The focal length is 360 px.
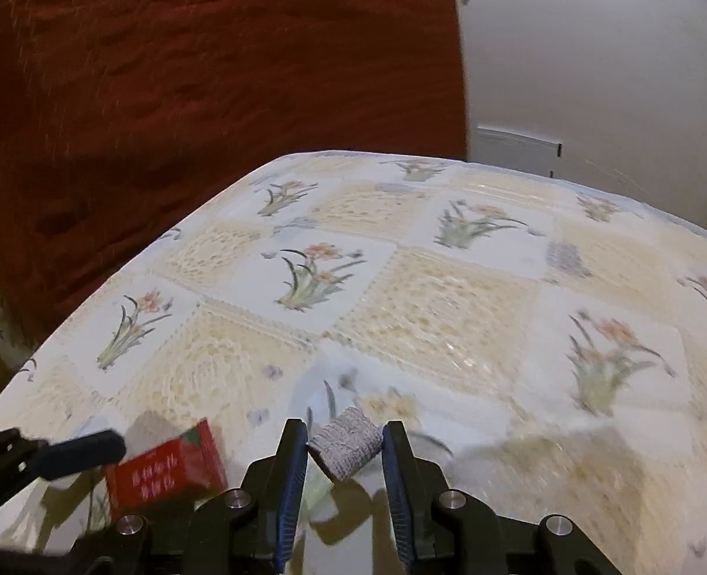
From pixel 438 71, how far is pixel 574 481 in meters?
1.436

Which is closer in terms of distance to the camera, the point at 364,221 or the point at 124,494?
the point at 124,494

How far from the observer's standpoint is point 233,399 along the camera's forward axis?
175 mm

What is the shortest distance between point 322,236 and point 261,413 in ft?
0.523

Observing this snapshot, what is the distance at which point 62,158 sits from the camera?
0.376 meters

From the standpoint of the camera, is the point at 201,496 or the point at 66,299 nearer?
the point at 201,496

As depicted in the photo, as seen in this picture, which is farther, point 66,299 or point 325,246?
point 66,299

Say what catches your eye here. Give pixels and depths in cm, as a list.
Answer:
- small grey woven roll (346,451): 10.9 cm

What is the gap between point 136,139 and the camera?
46.6 centimetres

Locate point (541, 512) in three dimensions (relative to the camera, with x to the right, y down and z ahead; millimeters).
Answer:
(77, 87, 109)

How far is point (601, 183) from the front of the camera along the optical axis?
1262 mm

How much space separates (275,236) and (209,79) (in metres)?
0.456

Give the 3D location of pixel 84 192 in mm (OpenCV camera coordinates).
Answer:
(-401, -161, 422)

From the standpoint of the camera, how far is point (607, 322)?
0.178 meters

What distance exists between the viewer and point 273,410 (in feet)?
0.546

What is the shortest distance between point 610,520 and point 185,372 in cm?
23.5

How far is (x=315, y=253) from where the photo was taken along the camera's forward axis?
0.879 ft

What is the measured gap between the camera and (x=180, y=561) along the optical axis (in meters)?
0.055
